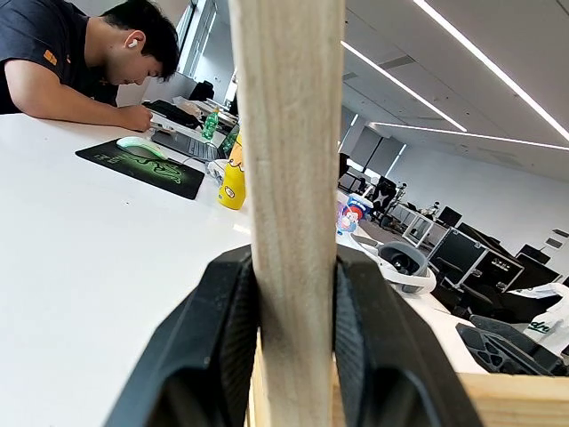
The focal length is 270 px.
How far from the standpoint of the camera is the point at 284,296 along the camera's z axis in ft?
0.25

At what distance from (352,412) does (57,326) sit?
27.1 centimetres

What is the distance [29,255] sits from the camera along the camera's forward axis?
0.27m

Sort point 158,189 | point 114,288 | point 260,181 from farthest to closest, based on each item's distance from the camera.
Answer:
1. point 158,189
2. point 114,288
3. point 260,181

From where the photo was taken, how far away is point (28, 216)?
1.054 ft

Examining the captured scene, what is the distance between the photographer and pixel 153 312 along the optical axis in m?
0.29

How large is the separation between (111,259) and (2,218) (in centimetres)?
12.1

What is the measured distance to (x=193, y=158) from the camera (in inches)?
37.27

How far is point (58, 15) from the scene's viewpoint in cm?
68.6

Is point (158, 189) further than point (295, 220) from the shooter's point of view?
Yes

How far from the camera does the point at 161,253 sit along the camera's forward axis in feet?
1.25

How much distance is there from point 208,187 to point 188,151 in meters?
0.30

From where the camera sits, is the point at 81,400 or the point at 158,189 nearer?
the point at 81,400

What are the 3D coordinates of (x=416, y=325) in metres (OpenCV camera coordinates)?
(0.028, 0.020, 0.059)

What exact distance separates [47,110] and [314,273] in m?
0.84

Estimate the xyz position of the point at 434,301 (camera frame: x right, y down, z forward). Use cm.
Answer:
(42.4, 20.0, 79.7)

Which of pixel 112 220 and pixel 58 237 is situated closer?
pixel 58 237

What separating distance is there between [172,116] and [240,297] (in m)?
1.63

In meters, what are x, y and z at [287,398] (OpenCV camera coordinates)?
(-0.001, 0.054, 0.089)

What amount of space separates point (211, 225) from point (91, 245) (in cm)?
23.2

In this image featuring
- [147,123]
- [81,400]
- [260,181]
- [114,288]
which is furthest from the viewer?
[147,123]

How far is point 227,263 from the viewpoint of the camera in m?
0.08

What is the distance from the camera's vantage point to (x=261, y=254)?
0.07 metres
